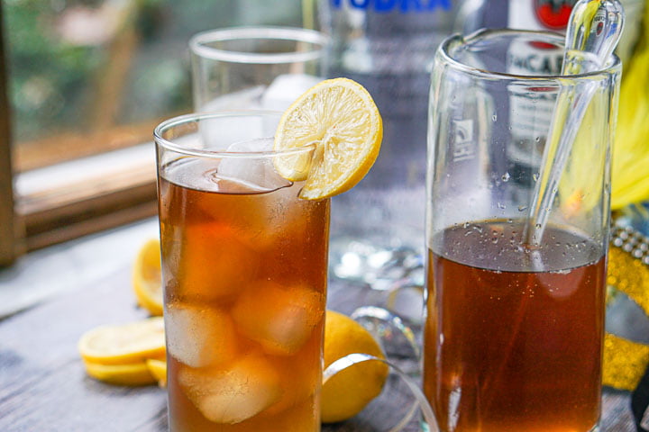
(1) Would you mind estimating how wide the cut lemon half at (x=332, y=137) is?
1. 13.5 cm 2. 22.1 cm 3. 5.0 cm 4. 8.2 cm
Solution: 3
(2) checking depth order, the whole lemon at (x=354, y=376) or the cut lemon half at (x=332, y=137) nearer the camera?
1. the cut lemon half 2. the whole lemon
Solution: 1
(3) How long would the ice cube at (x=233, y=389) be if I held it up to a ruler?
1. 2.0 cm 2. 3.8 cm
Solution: 2
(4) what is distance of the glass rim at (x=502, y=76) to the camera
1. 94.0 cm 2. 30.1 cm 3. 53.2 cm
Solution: 3
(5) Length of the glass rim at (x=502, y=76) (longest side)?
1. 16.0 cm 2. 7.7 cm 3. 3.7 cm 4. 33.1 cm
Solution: 2
